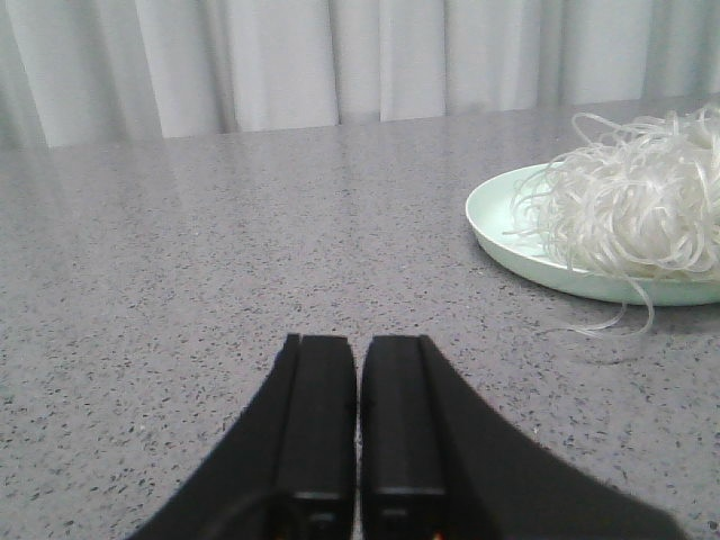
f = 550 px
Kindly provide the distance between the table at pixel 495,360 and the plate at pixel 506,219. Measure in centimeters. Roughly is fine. About 15 centimeters, straight-line.
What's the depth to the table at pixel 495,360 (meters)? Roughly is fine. Depth: 0.24 meters.
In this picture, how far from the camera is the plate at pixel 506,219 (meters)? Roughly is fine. 0.37 meters from the camera.
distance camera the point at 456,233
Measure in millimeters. Its depth is about 367 millimeters.
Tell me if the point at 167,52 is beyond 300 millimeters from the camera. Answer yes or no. Yes.
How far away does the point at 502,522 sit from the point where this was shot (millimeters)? 60 millimeters from the camera.
